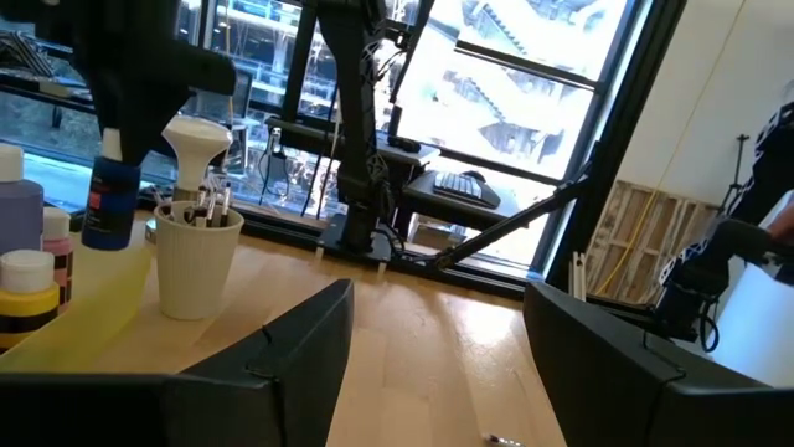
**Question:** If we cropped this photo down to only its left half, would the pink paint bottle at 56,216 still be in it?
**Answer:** yes

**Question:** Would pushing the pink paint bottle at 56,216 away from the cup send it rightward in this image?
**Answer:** no

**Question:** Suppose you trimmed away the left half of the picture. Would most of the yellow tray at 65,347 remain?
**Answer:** no

